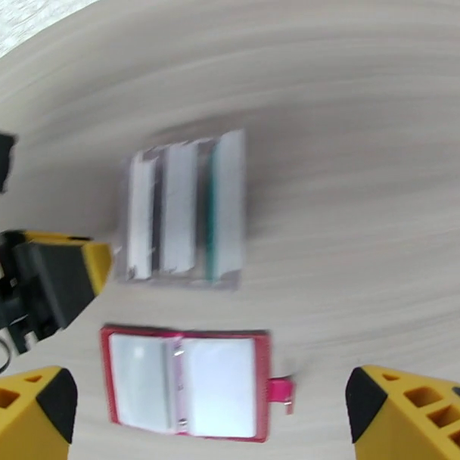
<question>Which horizontal side of the robot's hand does the cards occupy in the photo?
A. left B. right</question>
<answer>A</answer>
<question>Is the gripper's fingertip position past the cards after moving 2.2 inches forward?
A. No B. Yes</question>
<answer>A</answer>
<question>Is the wallet within 10 inches of the gripper fingertips along a straight line?
A. No B. Yes</question>
<answer>B</answer>
<question>Which vertical direction in the image is the cards from the wallet? Pick up or down.
A. down B. up</question>
<answer>B</answer>
